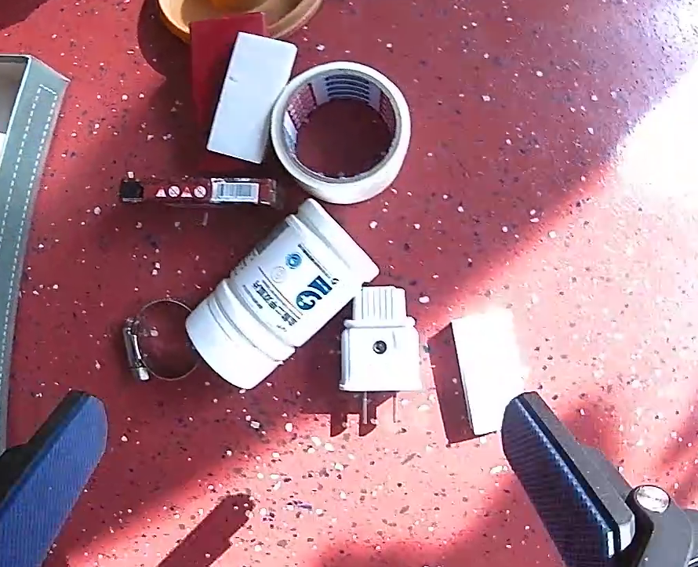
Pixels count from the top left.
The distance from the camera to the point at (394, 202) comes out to 19.8 centimeters.
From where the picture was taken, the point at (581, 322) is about 19.7 centimeters away.
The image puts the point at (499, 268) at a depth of 19.8 centimeters.
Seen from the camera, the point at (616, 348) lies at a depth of 19.7 centimeters.
